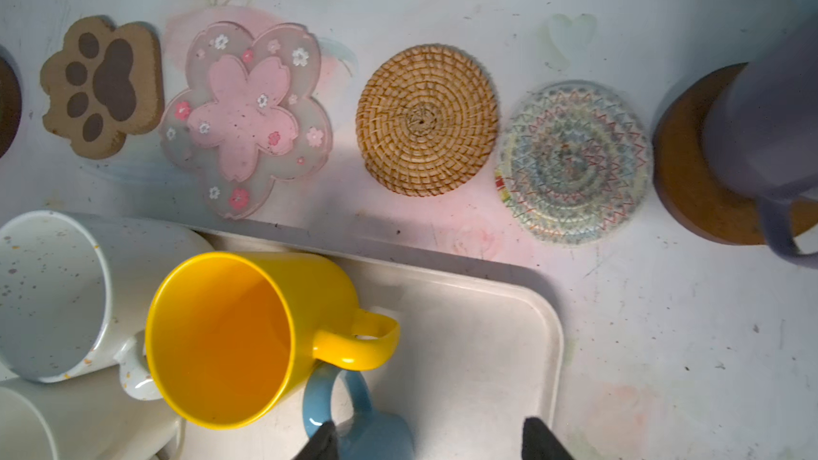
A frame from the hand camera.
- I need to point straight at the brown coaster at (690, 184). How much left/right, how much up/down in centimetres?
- right: 17.5 centimetres and up: 2.8 centimetres
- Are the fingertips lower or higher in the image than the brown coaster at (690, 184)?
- lower
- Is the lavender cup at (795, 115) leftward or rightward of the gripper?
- right
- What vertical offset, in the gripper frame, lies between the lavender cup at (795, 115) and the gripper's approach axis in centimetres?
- up: 7.4 centimetres
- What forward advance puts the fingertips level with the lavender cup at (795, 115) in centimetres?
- about 9.2 centimetres
